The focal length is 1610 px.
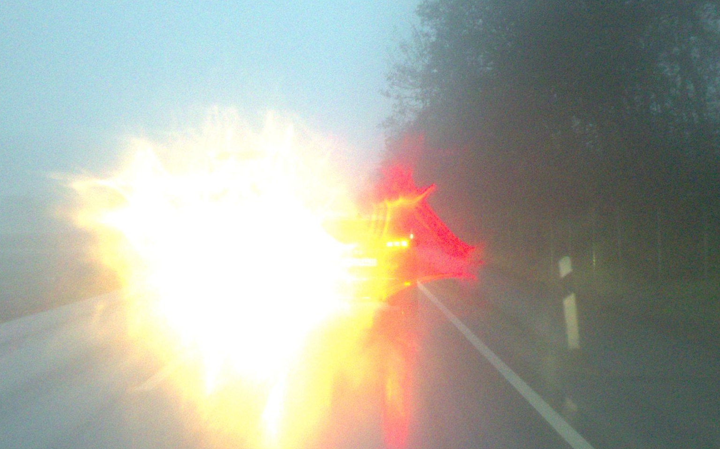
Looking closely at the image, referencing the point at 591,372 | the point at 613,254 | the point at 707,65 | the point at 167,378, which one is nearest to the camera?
the point at 167,378

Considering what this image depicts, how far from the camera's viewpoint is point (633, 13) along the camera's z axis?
31070mm

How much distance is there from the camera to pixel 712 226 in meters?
34.4

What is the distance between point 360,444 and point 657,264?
1997 centimetres

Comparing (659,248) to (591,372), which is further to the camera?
(659,248)

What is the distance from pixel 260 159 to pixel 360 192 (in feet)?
121

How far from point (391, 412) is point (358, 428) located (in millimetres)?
507

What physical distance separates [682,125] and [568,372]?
19336 millimetres

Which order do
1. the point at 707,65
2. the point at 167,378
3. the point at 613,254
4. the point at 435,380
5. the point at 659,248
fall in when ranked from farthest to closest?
the point at 613,254
the point at 659,248
the point at 707,65
the point at 435,380
the point at 167,378

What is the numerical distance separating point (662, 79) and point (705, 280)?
4572 millimetres

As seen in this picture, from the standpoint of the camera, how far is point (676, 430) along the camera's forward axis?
11997 millimetres

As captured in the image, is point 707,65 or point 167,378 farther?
point 707,65

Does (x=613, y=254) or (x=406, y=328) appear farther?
(x=613, y=254)

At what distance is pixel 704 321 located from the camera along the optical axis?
81.6ft

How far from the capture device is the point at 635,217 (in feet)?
141

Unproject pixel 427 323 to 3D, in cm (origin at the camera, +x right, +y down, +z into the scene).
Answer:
(95, 139, 2272)

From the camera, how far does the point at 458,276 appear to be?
22796 mm

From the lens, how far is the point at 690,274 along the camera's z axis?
36.4 m

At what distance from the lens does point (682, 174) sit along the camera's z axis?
3610 cm

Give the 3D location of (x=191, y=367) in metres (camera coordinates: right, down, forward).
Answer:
(-1.70, 1.43, 16.25)

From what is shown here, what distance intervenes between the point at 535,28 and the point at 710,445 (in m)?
28.0

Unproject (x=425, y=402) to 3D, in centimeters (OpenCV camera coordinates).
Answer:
(92, 250, 2275)

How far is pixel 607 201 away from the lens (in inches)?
1872
